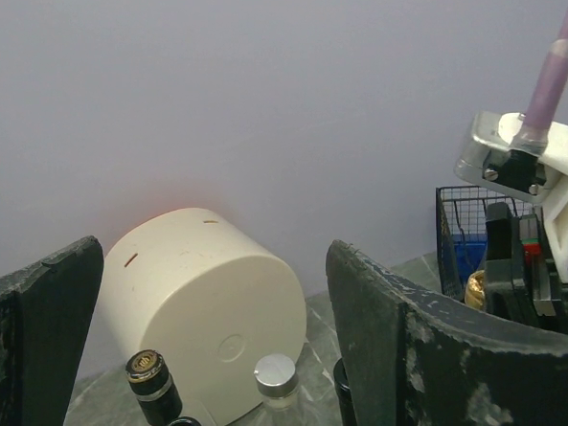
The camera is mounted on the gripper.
Query: What's the left-right separation from the fingertips to the small black-capped bottle at pixel (155, 394)?
[A] left 4.7 centimetres
[B] right 4.7 centimetres
Result: [A]
Query: Before grasping the silver cap, should you move the gripper right?
[A] No
[B] Yes
Result: [B]
Query: What forward advance puts the fingertips level with the silver cap? (Unit: cm)
Result: 1.7 centimetres
